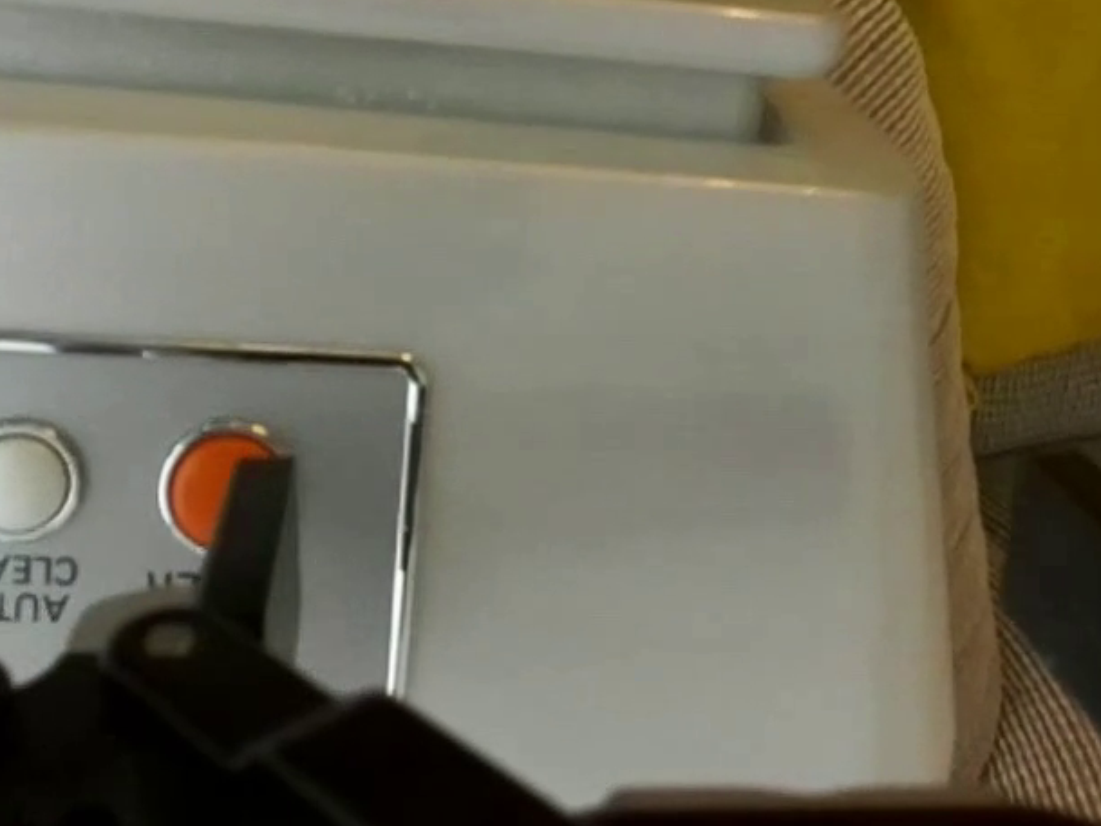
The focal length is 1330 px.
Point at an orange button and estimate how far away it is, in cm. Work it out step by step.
Location: (181, 479)
Opposite edges: (173, 528), (242, 430)
Size in pixels = sqrt((242 - 173)**2 + (528 - 430)**2) = 120 px
Real size ~ 1.6 cm
Depth = focal length * real size / size in pixels = 1330 * 1.6 / 120 = 17.7 cm
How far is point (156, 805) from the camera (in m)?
0.115
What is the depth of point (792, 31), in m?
0.186
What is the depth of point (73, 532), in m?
0.174
